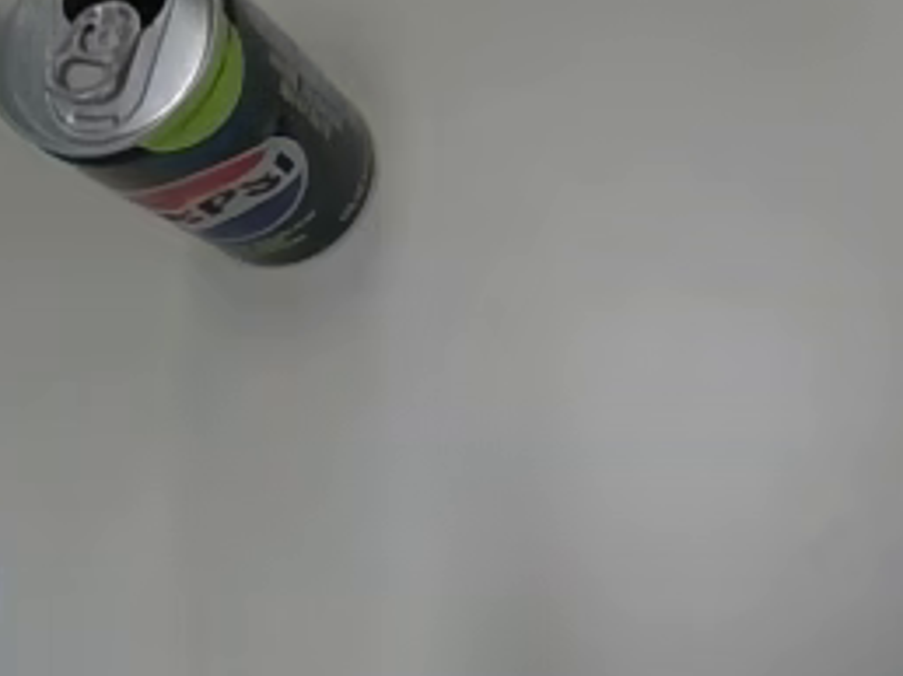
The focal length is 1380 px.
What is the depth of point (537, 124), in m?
0.362
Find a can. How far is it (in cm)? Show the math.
Pixel: (134, 57)
Opposite edges: (102, 179), (265, 16)
Size in pixels = sqrt((265 - 102)**2 + (179 - 16)**2) = 231 px
True size ~ 4.8 cm
Distance = focal length * true size / size in pixels = 1380 * 4.8 / 231 = 28.7 cm
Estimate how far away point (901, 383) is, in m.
0.326
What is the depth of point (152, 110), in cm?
27.0
